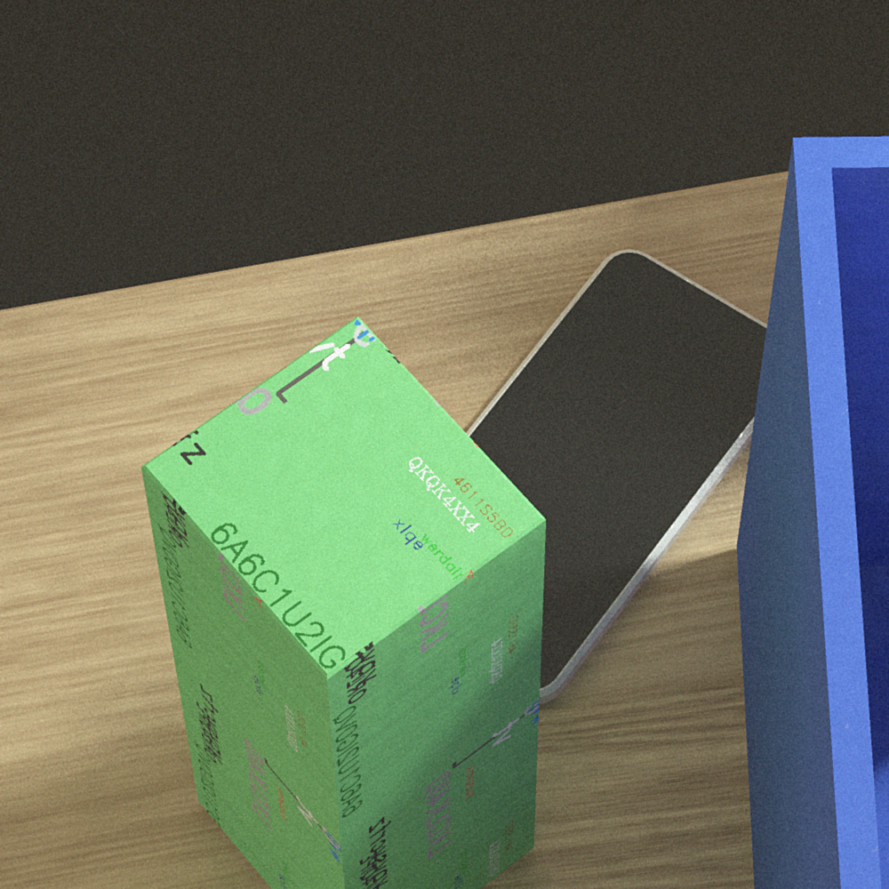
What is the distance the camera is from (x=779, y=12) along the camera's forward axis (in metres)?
2.288

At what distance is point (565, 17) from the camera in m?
2.287

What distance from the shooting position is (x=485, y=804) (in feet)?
3.222

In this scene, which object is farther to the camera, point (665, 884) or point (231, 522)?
point (665, 884)

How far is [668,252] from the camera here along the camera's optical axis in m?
1.134

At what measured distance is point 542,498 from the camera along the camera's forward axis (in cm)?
108.4

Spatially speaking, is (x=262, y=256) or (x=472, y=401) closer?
(x=472, y=401)

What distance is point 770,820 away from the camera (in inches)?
38.47

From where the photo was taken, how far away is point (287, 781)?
3.071 feet

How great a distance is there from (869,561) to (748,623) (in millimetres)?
53

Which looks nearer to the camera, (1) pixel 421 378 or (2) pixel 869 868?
(2) pixel 869 868

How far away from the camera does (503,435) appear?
43.09 inches

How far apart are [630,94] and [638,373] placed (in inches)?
46.18

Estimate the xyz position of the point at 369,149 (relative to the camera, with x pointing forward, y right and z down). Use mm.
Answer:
(2242, -46, -180)

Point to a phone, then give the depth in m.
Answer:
[620,437], 1.094 m

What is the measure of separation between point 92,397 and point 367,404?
254mm

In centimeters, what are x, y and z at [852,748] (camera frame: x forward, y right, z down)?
(81.4, 9.0, 6.7)

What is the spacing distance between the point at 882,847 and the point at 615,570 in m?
0.113
